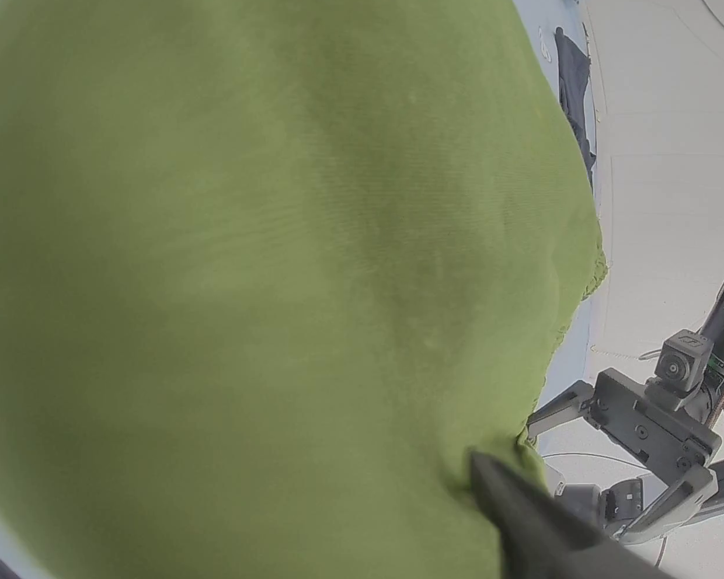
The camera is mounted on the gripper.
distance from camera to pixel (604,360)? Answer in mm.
633 mm

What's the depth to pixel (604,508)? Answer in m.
0.28 m

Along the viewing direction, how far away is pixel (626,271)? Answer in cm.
60 cm

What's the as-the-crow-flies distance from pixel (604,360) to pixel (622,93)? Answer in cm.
76 cm

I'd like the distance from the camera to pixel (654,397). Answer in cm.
14 cm

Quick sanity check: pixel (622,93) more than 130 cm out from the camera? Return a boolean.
false

